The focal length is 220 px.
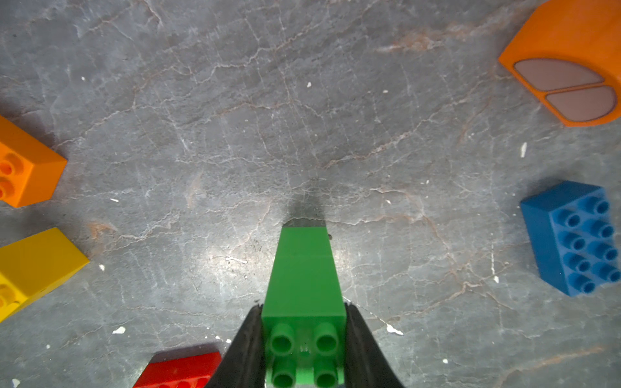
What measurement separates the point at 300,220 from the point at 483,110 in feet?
0.436

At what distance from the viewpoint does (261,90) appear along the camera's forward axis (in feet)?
0.434

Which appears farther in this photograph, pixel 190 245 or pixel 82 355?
pixel 82 355

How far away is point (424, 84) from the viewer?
0.131 m

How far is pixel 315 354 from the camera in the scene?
0.078m

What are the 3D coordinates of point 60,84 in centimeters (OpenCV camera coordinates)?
(-14.9, -6.2, 13.2)

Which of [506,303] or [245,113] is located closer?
[245,113]

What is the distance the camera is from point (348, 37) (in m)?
0.126

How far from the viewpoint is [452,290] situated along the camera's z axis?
16.5 centimetres

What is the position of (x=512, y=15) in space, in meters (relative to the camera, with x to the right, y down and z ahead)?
(0.118, -0.094, 0.123)

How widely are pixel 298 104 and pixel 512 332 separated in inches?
9.24

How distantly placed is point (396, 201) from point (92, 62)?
0.206 meters

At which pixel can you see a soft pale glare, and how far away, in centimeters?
(228, 258), 16.0 centimeters

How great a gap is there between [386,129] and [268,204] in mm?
89

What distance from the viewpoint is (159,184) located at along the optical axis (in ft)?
0.481

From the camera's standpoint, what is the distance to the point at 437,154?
14.1 centimetres

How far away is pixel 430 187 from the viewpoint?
146 millimetres
